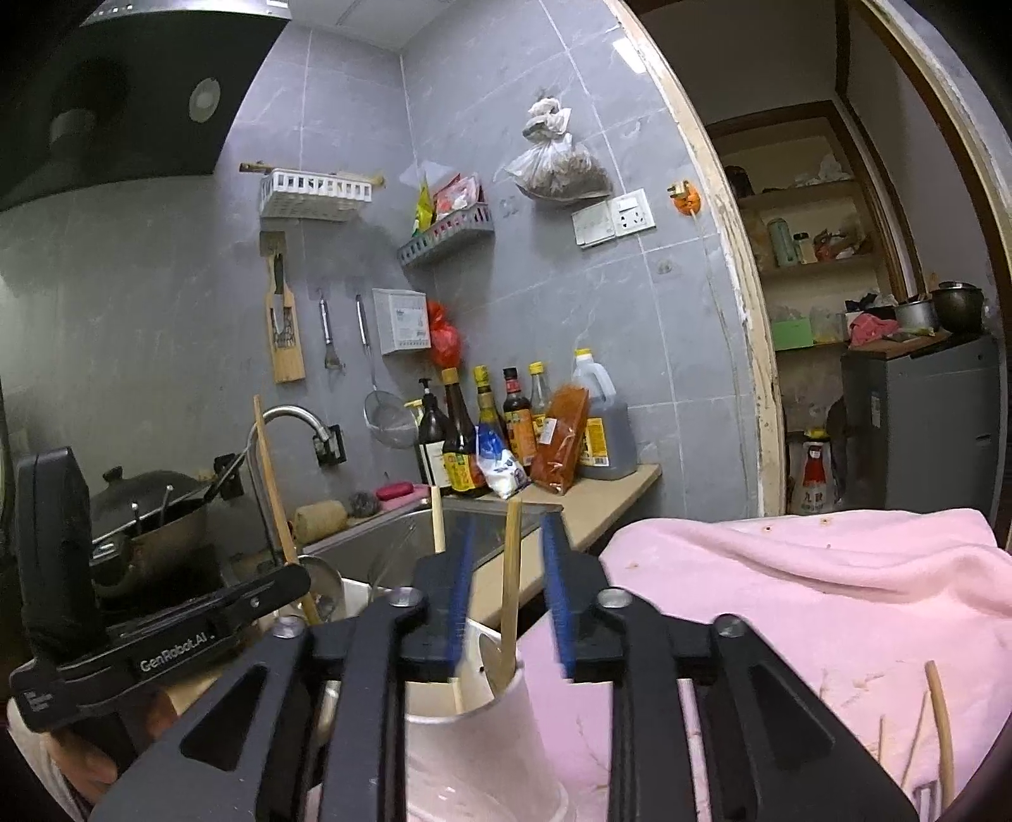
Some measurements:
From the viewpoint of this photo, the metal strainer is 89.3 cm away.
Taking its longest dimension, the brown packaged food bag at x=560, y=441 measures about 20.6 cm.
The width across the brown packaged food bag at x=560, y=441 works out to 8.2 cm.
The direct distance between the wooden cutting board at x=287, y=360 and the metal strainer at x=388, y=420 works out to 28.0 cm.
